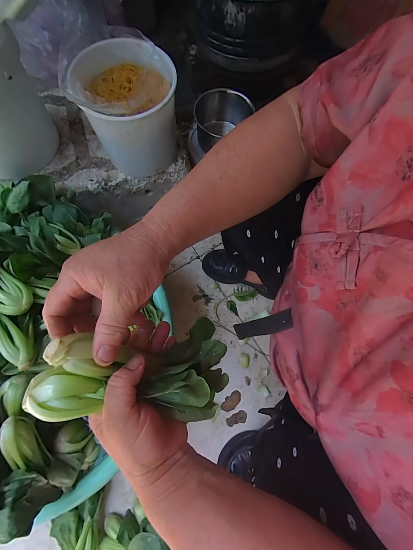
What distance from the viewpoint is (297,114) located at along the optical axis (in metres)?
0.226

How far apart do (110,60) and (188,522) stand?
657mm

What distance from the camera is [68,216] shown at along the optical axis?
0.455 metres

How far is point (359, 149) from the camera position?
16.5 centimetres

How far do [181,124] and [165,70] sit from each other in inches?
19.92

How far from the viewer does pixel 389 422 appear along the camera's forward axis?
158mm

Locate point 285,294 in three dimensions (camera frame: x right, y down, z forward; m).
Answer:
(0.099, 0.025, 0.297)

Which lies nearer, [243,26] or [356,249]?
[356,249]

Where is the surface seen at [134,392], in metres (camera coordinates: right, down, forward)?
(-0.061, 0.099, 0.198)

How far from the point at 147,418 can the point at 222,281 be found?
0.545m

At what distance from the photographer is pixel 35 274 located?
1.288ft

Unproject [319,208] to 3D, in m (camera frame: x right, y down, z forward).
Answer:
(0.097, -0.057, 0.203)

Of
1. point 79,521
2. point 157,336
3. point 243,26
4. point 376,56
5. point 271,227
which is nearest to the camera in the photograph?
point 376,56

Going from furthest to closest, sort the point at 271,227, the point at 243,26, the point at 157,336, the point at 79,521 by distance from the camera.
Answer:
1. the point at 243,26
2. the point at 79,521
3. the point at 271,227
4. the point at 157,336

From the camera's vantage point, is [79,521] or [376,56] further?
[79,521]

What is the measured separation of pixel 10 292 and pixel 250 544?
442 mm

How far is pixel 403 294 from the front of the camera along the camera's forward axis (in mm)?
142

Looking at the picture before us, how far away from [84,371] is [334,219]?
23.5 cm

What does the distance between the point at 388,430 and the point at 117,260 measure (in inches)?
8.93

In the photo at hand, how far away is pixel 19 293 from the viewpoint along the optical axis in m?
0.388

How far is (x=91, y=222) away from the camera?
479 millimetres

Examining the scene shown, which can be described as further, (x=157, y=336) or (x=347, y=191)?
(x=157, y=336)

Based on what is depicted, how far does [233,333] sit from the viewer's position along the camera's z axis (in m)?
0.679
